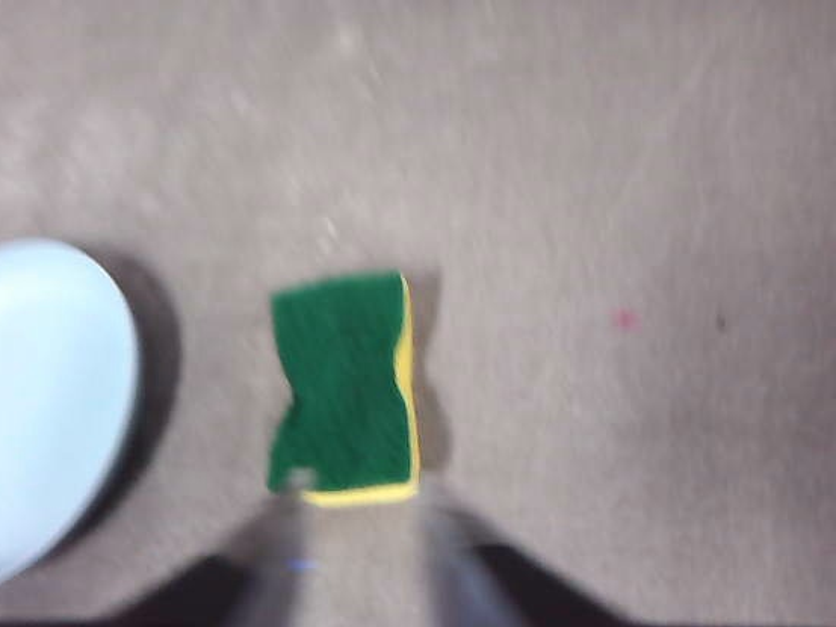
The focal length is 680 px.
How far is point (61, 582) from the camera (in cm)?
36.0
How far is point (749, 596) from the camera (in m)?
0.252
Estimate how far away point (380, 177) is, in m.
0.372
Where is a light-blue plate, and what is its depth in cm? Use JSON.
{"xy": [5, 378], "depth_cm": 41.2}
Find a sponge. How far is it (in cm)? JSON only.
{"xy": [343, 328], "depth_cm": 31.4}
